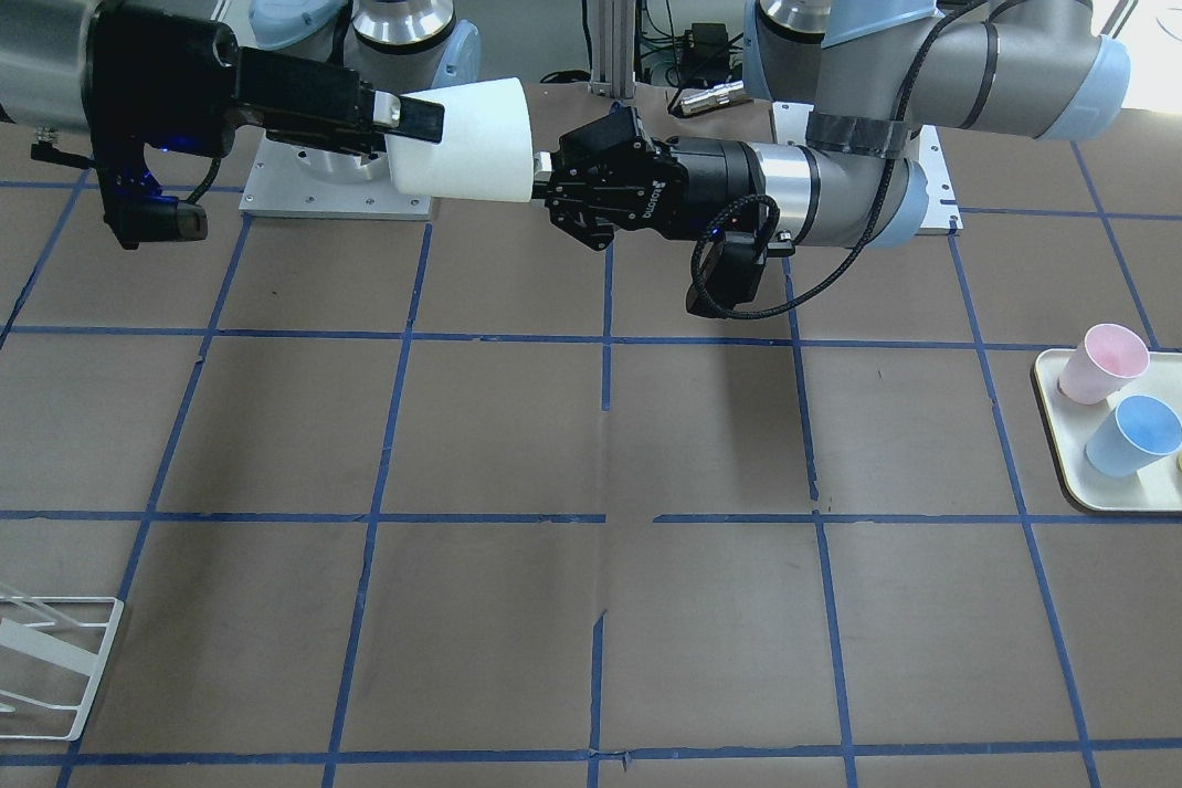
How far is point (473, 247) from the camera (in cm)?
103.4
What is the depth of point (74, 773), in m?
0.704
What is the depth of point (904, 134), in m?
0.580
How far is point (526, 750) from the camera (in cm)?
73.4
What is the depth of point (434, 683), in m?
0.757
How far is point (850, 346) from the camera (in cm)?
98.6
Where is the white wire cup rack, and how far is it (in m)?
(29, 666), 0.744 m
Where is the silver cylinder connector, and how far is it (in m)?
(724, 94), 1.180 m
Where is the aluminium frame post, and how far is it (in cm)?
(613, 22), 109.2 cm
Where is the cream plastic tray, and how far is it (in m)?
(1161, 444), 0.871 m
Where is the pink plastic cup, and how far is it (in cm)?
(1108, 356), 93.8 cm
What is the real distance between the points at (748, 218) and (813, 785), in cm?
52.8
